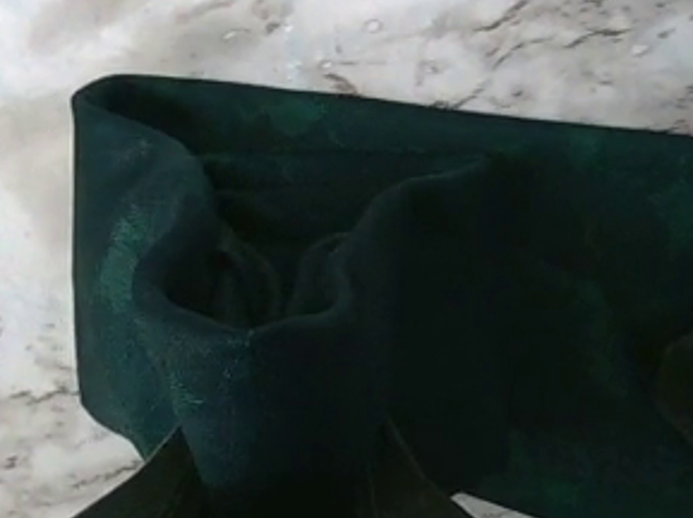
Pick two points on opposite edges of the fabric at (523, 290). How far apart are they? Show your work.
Actual span ~ 7.3 cm
Edge pixels: (500, 502), (543, 123)
Apparent span = sqrt((543 - 500)**2 + (502 - 123)**2) = 381 px
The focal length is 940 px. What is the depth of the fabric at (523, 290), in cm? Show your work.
Distance from the camera = focal length * actual span / apparent span = 940 * 7.3 / 381 = 18.0 cm
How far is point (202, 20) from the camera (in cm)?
19.3
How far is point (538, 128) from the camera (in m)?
0.169
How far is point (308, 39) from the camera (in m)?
0.185
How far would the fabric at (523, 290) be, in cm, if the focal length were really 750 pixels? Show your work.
Distance from the camera = focal length * actual span / apparent span = 750 * 7.3 / 381 = 14.4 cm
